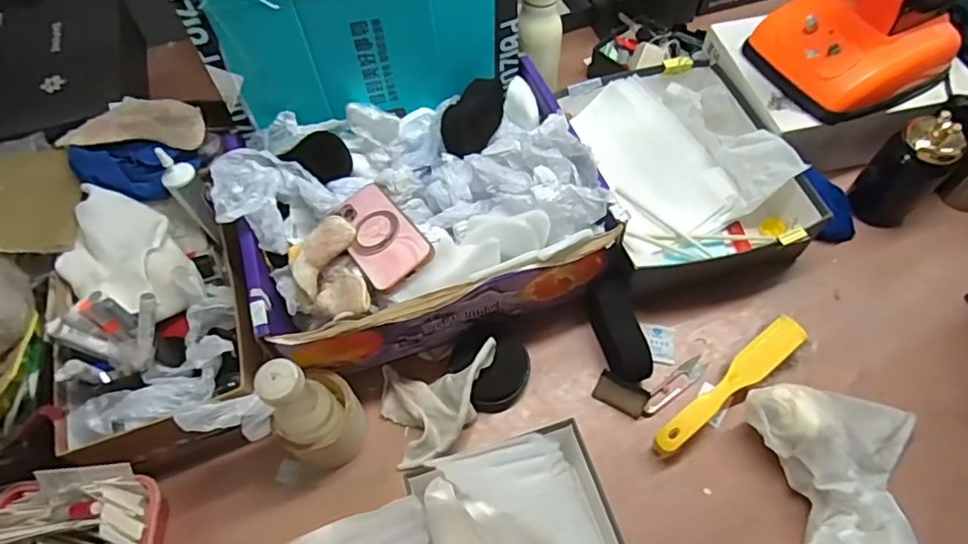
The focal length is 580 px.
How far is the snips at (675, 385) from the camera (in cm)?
67.6
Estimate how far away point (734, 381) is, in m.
0.640
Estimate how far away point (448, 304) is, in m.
0.618
